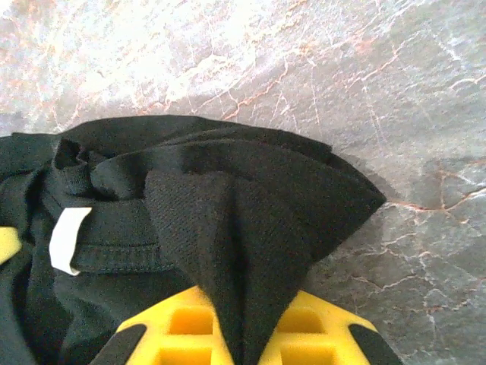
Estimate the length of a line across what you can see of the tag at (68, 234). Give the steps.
Physical size ≈ 2.8 cm
Edges: (62, 271), (73, 207)
Size in the image = √((73 - 62)² + (271 - 207)²) = 65 px
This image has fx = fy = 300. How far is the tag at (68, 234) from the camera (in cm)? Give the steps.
Depth = focal length × physical size / size in the image = 300 × 2.8 / 65 = 12.9 cm
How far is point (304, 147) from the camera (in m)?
0.10
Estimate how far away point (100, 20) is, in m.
0.19
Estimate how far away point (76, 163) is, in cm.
14.3
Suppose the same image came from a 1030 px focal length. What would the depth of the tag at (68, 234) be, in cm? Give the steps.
Depth = focal length × physical size / size in the image = 1030 × 2.8 / 65 = 44.4 cm
